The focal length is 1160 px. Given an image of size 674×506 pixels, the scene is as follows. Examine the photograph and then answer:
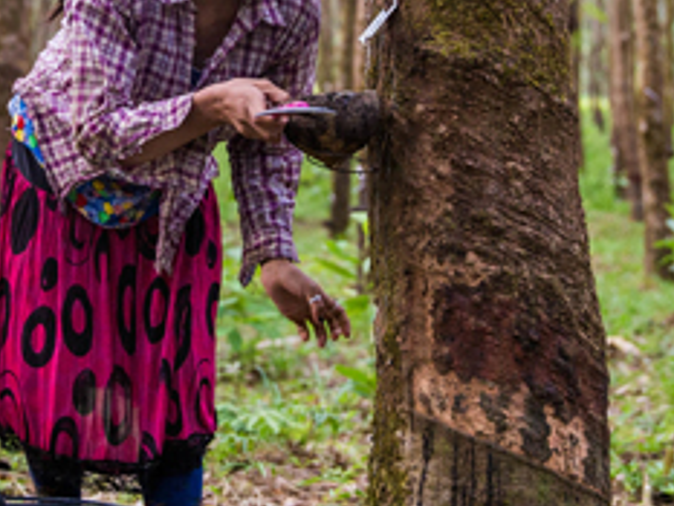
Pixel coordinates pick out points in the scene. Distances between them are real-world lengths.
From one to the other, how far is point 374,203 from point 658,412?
2.75 meters

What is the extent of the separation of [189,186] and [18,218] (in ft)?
1.23

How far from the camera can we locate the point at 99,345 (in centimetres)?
214

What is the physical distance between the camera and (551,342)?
1.94 m

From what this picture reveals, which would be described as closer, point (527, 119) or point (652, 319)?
point (527, 119)

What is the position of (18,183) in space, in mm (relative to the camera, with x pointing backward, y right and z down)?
(-2255, -634, -138)

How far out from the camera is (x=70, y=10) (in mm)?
2024

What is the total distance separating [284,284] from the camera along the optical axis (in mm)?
2163

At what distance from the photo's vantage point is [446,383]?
1.94 metres

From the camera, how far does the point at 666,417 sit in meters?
4.32

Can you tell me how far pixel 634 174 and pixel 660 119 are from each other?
4.27 metres

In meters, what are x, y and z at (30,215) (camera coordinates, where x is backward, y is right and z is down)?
(-2.19, -0.59, -0.07)

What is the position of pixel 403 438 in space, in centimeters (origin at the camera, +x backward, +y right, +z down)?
(-201, 11, 31)

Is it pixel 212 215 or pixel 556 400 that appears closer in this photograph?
pixel 556 400

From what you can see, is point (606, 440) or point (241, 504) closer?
point (606, 440)

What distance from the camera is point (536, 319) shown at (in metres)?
1.93

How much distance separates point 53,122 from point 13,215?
0.80ft

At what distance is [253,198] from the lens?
2.25m

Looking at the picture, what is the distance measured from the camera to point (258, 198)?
7.36 ft

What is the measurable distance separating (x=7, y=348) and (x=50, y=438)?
0.68 ft

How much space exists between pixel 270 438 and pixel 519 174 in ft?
7.19

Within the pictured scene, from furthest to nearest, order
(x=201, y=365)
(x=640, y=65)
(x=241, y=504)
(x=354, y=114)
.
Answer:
(x=640, y=65), (x=241, y=504), (x=201, y=365), (x=354, y=114)

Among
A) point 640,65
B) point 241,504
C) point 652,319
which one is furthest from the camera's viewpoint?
point 640,65
